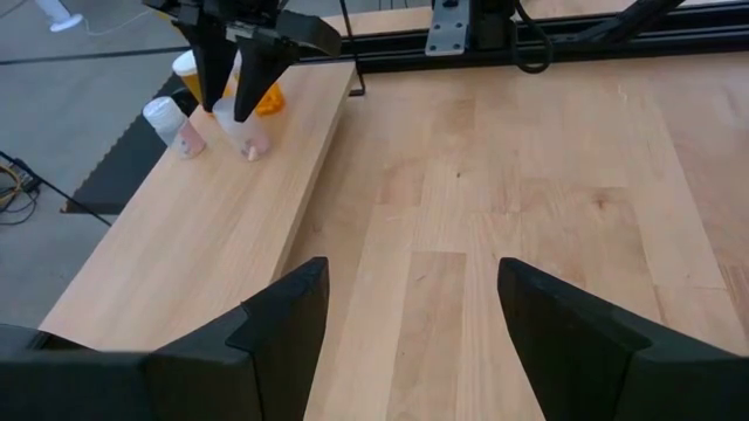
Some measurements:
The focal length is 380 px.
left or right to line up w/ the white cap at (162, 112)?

Left.

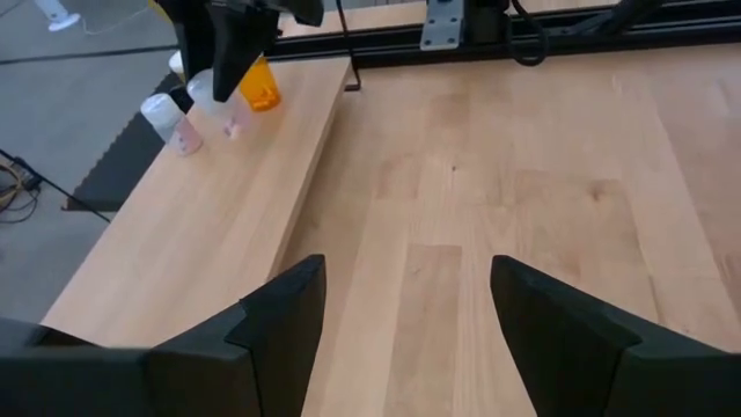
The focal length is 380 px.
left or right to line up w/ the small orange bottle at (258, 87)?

Left.

